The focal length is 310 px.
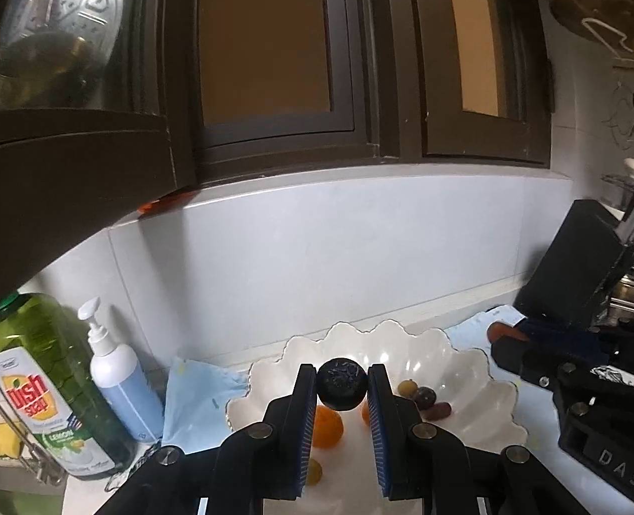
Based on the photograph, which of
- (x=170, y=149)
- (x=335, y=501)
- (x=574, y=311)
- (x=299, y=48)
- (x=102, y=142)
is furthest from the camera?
(x=299, y=48)

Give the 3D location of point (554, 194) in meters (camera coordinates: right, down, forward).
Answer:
(0.448, -0.138, 0.456)

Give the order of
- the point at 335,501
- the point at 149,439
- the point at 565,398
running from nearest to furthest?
the point at 565,398
the point at 335,501
the point at 149,439

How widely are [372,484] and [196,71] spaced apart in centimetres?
56.2

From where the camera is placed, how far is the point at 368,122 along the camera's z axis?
461 millimetres

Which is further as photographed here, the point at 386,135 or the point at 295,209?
the point at 386,135

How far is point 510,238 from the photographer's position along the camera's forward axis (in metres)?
0.45

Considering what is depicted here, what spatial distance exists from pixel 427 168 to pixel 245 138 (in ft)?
0.87

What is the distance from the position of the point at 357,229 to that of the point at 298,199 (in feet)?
0.27

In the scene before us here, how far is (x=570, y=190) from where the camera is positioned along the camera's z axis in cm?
47.2

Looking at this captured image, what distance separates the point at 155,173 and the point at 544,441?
0.47 m

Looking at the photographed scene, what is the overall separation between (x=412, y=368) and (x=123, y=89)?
1.435 feet

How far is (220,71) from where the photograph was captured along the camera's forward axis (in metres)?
0.39

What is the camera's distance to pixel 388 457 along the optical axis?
0.07 metres

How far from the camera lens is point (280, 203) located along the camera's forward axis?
32.5 cm

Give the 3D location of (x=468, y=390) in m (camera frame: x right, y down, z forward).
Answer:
(0.168, 0.145, 0.290)

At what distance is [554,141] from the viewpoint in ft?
1.60

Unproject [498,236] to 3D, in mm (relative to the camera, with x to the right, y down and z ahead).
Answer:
(293, -41, 439)

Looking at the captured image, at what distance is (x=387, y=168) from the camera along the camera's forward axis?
392mm

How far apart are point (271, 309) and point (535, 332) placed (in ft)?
0.95

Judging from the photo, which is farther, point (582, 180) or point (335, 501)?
point (582, 180)

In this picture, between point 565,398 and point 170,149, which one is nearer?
point 565,398

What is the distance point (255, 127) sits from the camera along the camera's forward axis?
0.43 metres
